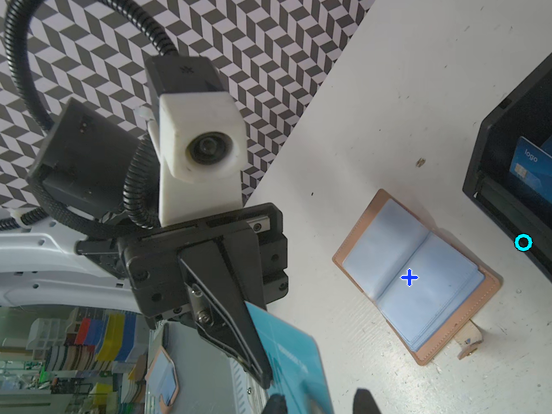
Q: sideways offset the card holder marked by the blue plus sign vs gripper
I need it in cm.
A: 11.8 centimetres right.
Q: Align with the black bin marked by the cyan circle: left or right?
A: Right.
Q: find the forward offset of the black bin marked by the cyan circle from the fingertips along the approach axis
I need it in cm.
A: 12.3 centimetres.
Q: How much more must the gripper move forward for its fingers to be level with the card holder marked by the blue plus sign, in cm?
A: 19.2 centimetres.
